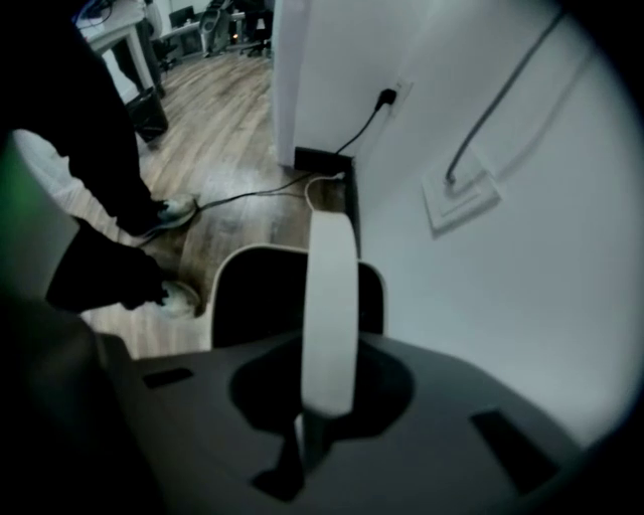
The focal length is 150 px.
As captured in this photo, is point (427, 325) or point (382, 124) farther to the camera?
point (382, 124)

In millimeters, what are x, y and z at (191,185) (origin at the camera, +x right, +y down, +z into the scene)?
(-497, -268, 435)

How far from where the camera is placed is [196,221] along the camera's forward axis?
1.352 feet

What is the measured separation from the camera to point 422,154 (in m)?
0.182

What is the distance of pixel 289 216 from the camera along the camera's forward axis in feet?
1.574

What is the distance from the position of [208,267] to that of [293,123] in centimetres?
50.2

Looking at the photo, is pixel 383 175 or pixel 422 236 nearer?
pixel 422 236

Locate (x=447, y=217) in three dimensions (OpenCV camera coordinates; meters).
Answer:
(0.145, -0.045, 0.146)

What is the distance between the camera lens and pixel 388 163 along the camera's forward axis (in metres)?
0.279

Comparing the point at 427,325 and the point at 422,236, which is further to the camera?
the point at 422,236

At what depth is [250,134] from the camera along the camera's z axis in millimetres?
548

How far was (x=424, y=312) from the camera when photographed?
0.560 feet

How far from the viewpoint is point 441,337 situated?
136 millimetres

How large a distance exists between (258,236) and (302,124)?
0.372m

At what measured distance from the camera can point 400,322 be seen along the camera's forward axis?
0.699 ft

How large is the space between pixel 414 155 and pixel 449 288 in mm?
211

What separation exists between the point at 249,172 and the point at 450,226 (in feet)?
2.029
